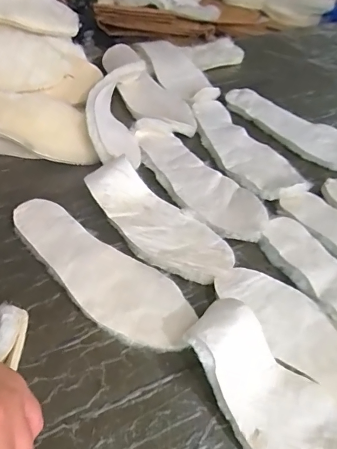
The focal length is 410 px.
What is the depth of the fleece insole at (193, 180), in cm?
61.0
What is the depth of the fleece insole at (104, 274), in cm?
48.5
